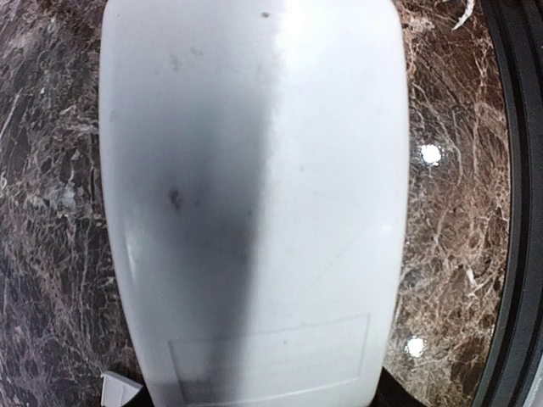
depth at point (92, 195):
135 millimeters.
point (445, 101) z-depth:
125 millimeters.
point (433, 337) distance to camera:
123 millimeters.
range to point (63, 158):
137 millimeters.
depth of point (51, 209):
137 millimeters.
